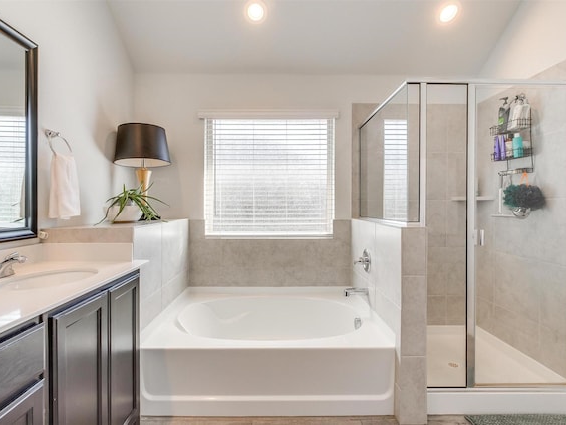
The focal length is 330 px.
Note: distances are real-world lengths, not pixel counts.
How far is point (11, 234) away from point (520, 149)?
2.87 meters

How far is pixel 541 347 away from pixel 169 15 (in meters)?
3.39

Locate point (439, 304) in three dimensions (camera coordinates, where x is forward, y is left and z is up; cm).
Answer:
(207, -98, -57)

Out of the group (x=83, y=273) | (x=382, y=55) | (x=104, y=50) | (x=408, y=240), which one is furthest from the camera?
(x=382, y=55)

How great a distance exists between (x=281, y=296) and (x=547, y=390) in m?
1.77

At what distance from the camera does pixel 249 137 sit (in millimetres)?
2853

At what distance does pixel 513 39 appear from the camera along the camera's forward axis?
252 centimetres

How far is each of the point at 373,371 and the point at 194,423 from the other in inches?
40.2

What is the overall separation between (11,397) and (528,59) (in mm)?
3320

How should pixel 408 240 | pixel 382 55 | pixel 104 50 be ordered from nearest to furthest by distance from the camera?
pixel 408 240 → pixel 104 50 → pixel 382 55

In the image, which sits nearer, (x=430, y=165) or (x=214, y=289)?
(x=430, y=165)

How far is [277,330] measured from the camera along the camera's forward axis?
8.76 feet

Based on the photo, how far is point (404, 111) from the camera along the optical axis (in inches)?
79.2

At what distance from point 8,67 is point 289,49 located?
1.87 meters

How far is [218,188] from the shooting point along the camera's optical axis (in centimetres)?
286

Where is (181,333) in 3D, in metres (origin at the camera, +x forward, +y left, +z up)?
(1.95, 0.61, -0.73)

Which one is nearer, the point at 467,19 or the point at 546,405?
the point at 546,405

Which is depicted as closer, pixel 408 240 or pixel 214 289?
pixel 408 240

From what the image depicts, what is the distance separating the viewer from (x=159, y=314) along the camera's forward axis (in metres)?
2.15

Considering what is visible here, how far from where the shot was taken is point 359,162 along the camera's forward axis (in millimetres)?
2860

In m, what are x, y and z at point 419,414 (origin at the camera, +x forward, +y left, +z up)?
(1.80, -0.74, -1.10)

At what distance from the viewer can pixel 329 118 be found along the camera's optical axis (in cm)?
285

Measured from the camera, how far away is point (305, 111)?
282 cm
